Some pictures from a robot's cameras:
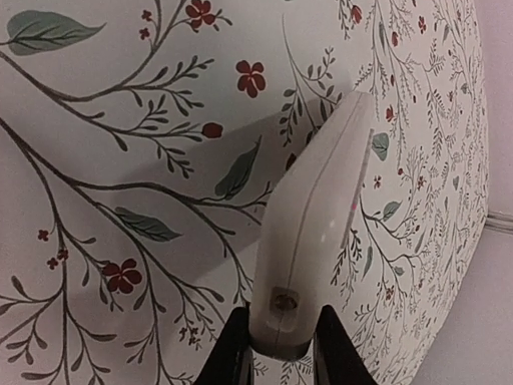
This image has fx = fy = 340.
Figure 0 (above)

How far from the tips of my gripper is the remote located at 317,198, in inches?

1.8 inches

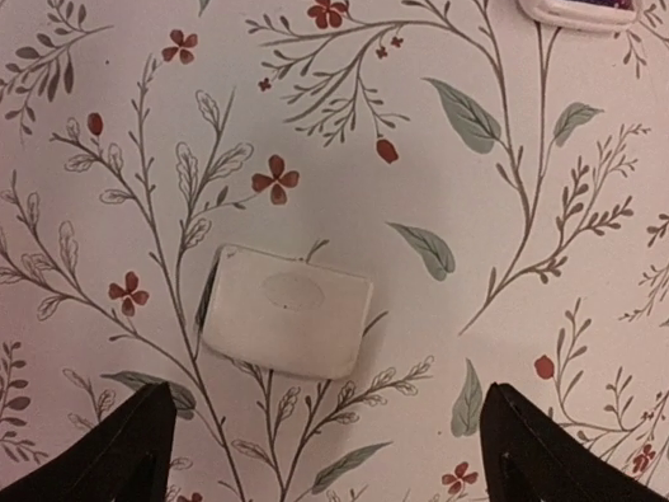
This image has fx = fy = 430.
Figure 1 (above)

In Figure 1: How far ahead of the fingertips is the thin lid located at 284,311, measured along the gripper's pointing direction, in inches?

1.6 inches

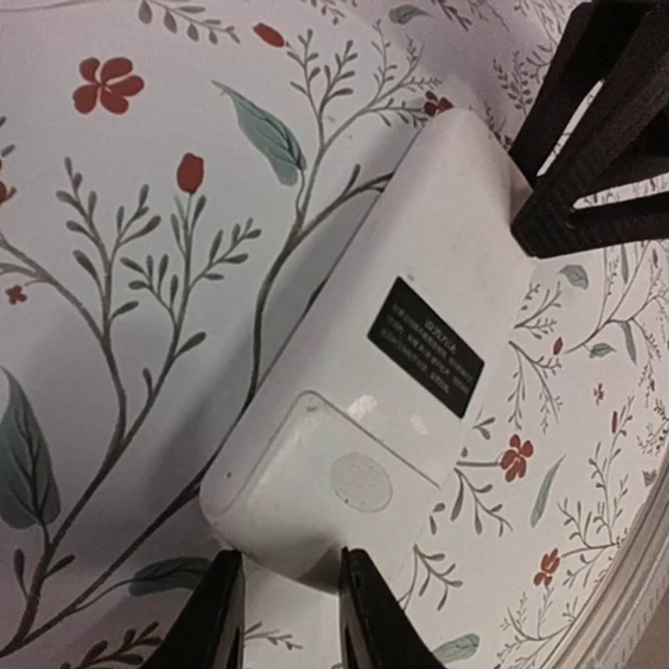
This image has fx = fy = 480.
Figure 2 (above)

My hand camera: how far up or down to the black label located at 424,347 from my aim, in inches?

1.5 inches up

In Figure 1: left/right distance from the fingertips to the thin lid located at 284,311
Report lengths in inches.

0.5 inches left

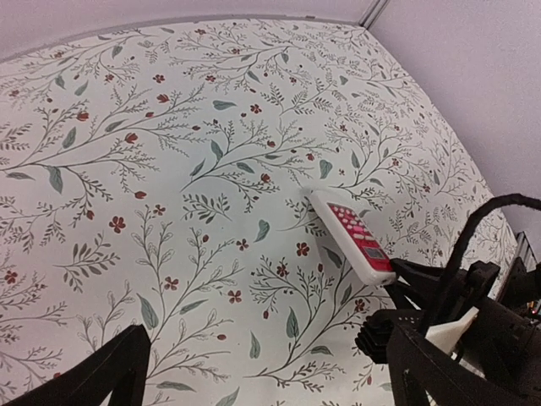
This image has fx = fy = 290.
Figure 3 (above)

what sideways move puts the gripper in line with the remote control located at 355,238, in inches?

3.4 inches right

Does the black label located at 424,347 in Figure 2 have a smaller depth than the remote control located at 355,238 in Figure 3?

yes

